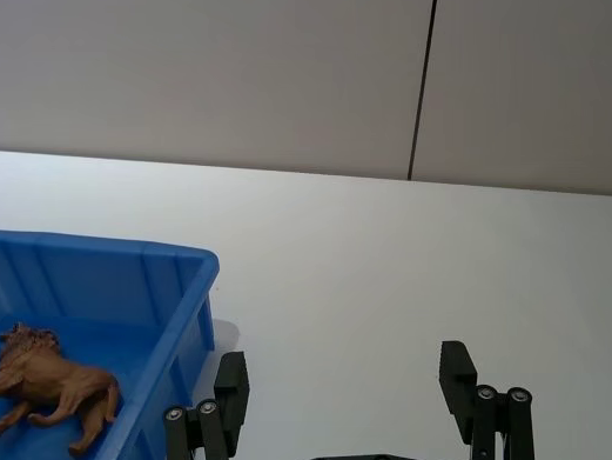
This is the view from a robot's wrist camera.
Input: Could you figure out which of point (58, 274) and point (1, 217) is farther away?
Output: point (1, 217)
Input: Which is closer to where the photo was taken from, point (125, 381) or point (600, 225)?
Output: point (125, 381)
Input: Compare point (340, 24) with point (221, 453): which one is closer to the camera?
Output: point (221, 453)
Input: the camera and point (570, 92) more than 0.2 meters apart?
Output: yes
